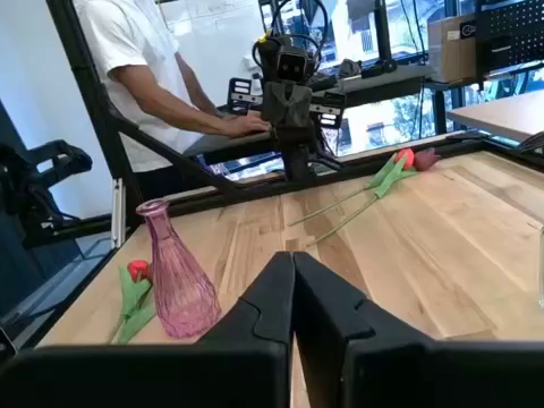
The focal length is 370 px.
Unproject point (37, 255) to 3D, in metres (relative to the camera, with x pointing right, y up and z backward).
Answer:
(-1.659, -0.365, -2.529)

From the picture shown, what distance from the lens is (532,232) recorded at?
430 millimetres

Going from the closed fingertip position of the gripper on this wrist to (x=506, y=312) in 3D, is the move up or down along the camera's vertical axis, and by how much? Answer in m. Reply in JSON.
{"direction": "down", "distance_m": 0.077}

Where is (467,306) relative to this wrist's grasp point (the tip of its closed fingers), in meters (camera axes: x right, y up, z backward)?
(0.174, -0.076, -0.234)

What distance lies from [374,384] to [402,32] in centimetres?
357.3

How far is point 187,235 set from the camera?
66.8 cm

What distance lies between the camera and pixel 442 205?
0.546m

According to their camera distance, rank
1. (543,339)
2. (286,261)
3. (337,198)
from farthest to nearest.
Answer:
(337,198) → (543,339) → (286,261)

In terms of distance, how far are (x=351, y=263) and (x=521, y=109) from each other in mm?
831

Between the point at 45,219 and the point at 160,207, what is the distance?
58.8 centimetres

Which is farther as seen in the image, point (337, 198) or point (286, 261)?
point (337, 198)

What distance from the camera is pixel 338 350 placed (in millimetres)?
63

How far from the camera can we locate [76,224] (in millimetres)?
818

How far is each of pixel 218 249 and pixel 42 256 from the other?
2546 mm

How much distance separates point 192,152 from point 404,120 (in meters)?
2.099

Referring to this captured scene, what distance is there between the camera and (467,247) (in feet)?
1.417

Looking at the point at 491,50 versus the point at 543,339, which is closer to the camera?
the point at 543,339

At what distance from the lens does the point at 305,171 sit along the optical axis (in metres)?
0.750

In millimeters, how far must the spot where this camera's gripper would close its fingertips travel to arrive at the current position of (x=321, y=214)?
512

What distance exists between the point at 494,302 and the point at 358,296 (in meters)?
0.333

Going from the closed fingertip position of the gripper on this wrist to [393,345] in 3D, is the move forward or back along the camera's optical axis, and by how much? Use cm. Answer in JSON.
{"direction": "back", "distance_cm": 5.3}

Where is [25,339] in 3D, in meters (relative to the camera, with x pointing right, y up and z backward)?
(-0.308, -0.169, -0.445)

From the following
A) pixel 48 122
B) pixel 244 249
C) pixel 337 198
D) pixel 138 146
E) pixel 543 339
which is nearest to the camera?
pixel 543 339

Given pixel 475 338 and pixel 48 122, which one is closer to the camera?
pixel 475 338

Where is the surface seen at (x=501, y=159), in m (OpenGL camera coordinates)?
(0.410, 0.080, -0.665)

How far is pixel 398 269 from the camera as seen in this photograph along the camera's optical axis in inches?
16.60

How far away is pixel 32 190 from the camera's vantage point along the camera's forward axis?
0.765m
